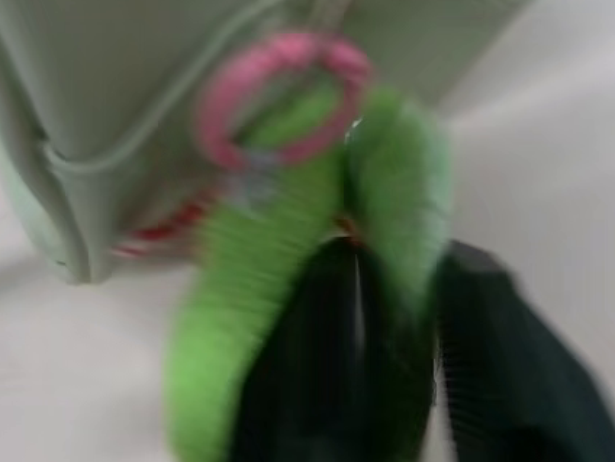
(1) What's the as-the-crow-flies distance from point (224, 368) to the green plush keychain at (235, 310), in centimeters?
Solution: 0.9 cm
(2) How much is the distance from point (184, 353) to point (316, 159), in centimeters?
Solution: 3.6 cm
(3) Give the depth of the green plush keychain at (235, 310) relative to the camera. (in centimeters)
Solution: 8.9 cm
